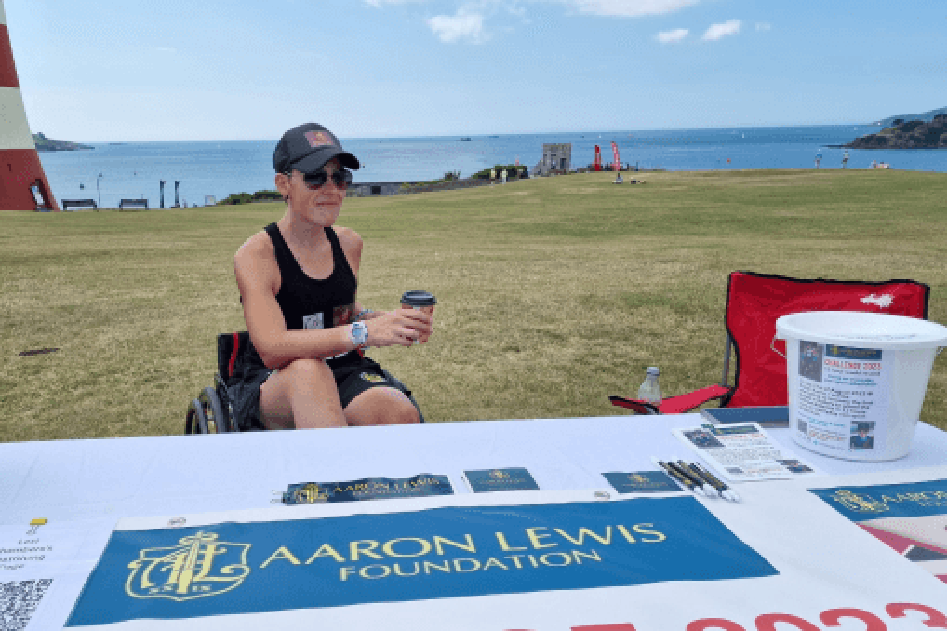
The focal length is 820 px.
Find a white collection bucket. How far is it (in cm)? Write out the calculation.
Position in the image: (858, 380)
Edge pixels: (793, 430), (934, 322)
Span in the image = √((934 − 793)² + (430 − 322)²) = 178 px
True span ≈ 27.7 cm
Distance from the camera = focal length × true span ÷ span in the image = 820 × 27.7 ÷ 178 = 127.6 cm
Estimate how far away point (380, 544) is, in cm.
108.3
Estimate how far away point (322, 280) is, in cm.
202.2
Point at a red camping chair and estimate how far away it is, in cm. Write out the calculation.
Position in the image: (760, 332)
Edge pixels: (618, 406), (923, 283)
Span in the image = √((923 − 618)² + (406 − 283)²) = 329 px
True span ≈ 92.1 cm
Distance from the camera = focal length × true span ÷ span in the image = 820 × 92.1 ÷ 329 = 229.6 cm
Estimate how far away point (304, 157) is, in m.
1.80
